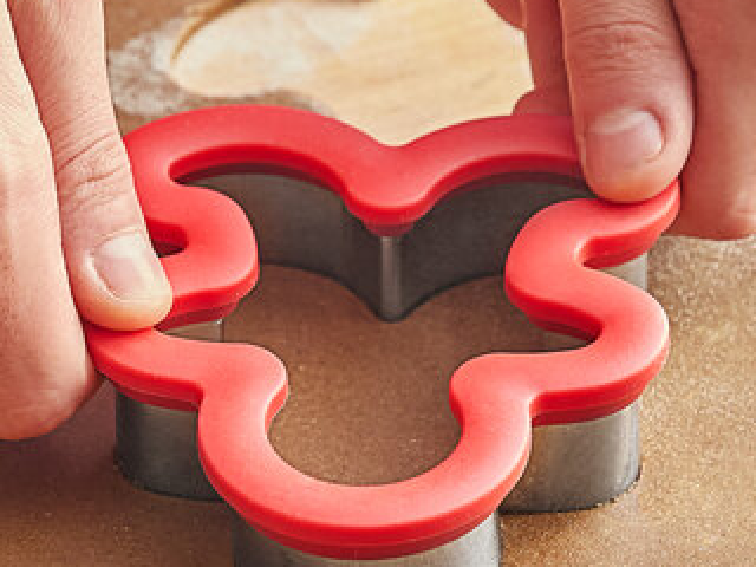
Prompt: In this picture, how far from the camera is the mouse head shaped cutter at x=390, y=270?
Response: 21.2 inches

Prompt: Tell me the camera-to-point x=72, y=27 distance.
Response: 19.5 inches

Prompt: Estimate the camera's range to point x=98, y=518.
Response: 20.0 inches

